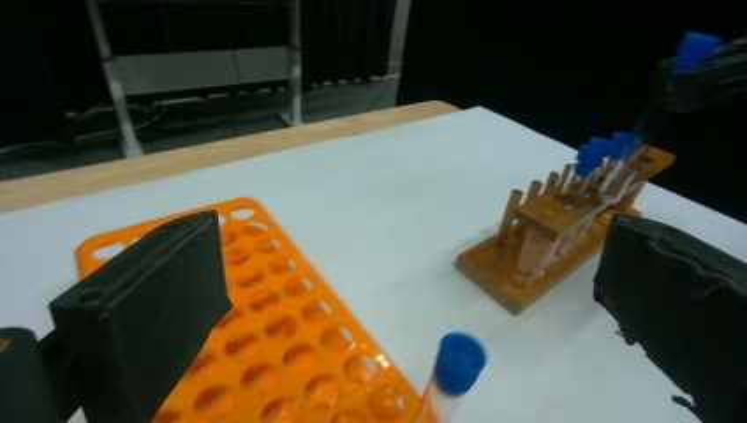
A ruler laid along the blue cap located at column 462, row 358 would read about twenty-one millimetres.
